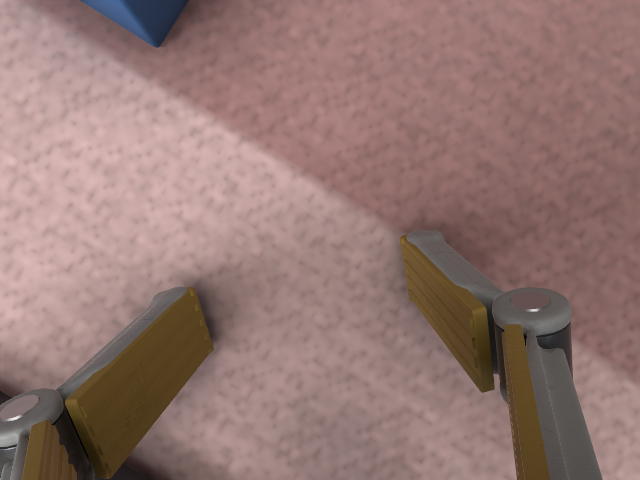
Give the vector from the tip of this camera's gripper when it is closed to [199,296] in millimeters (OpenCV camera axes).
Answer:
(-33, -3, 14)

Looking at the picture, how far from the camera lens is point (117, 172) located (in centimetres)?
18.3

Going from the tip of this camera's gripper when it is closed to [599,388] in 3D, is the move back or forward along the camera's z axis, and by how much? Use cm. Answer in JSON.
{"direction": "forward", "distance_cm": 2.0}

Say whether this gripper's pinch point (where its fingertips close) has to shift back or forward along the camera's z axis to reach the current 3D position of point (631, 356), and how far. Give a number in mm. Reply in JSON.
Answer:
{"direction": "forward", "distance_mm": 20}

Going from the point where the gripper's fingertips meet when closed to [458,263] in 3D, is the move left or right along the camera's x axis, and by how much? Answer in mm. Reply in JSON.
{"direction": "right", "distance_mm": 48}

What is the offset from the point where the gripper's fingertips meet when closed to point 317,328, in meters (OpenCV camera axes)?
(0.008, 0.009, 0.015)

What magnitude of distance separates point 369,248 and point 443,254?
0.118 ft

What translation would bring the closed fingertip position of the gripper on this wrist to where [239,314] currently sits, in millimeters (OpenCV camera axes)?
(-19, 4, 14)

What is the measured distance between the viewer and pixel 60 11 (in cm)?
18.2

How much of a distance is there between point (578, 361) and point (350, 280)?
3.42 inches

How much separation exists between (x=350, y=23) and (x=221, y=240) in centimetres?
8.8

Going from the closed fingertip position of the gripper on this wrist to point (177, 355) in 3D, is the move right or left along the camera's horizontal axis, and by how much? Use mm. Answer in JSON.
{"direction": "left", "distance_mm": 34}

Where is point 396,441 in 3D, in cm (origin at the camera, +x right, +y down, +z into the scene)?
(2.7, 7.1, 18.8)

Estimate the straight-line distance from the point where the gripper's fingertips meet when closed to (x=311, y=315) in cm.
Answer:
1.7

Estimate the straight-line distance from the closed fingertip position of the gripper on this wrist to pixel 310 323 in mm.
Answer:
18

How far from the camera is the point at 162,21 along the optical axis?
0.173 m

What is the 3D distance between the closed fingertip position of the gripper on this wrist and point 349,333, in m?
0.027

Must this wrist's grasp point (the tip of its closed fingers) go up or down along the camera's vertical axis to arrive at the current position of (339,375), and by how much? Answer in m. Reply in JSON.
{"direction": "down", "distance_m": 0.025}

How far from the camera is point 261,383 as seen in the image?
186mm

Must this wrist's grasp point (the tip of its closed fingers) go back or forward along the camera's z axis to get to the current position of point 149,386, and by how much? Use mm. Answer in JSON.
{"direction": "back", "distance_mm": 24}
